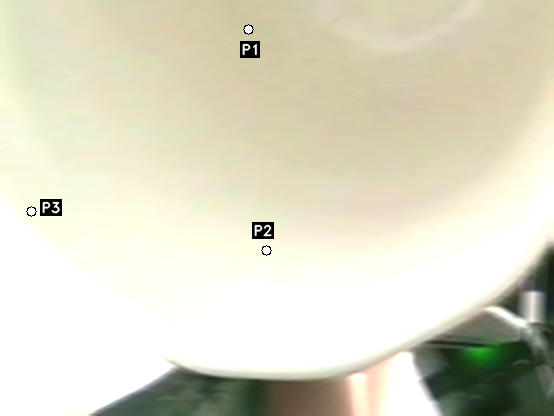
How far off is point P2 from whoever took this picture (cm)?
13.6 centimetres.
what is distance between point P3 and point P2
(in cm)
3.5 centimetres.
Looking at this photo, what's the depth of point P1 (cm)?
14.9 centimetres.
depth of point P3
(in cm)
11.7 centimetres.
